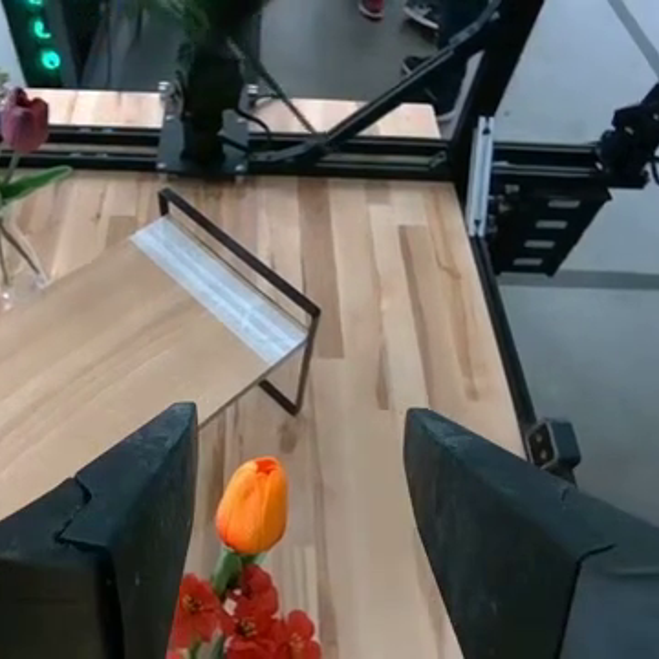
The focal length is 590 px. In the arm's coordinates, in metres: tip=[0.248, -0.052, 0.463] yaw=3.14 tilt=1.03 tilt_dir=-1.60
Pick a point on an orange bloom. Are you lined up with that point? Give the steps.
Orange bloom: pixel (255, 502)
Going straight down, the gripper lands: below the image
Gap right in the image: about -0.003 m
Gap up in the image: about 0.055 m
Image right, in the arm's axes = (cos(yaw), sin(yaw)) = (cos(3.14), sin(3.14)) = (-1.000, 0.002)
Image up, in the arm's axes = (-sin(yaw), cos(yaw)) = (-0.002, -1.000)
Move = gap right * image right + gap up * image up = -0.003 * (-1.000, 0.002) + 0.055 * (-0.002, -1.000) = (0.003, -0.055) m
Target = tip + move = (0.248, -0.052) + (0.003, -0.055) = (0.251, -0.107) m
Length of the move = sqrt(0.003^2 + (-0.055)^2) = 0.055 m
Lined up (within 0.02 m)? 0.055 >= 0.02, so no
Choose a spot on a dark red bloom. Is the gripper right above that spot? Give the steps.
Dark red bloom: pixel (26, 110)
Going straight down, the gripper lands: below the image
Gap right in the image: about -0.171 m
Gap up in the image: about 0.341 m
Image right, in the arm's axes = (cos(yaw), sin(yaw)) = (cos(3.14), sin(3.14)) = (-1.000, 0.002)
Image up, in the arm's axes = (-sin(yaw), cos(yaw)) = (-0.002, -1.000)
Move = gap right * image right + gap up * image up = -0.171 * (-1.000, 0.002) + 0.341 * (-0.002, -1.000) = (0.170, -0.341) m
Target = tip + move = (0.248, -0.052) + (0.170, -0.341) = (0.418, -0.393) m
Length of the move = sqrt(0.170^2 + (-0.341)^2) = 0.381 m
Lined up (within 0.02 m)? 0.381 >= 0.02, so no
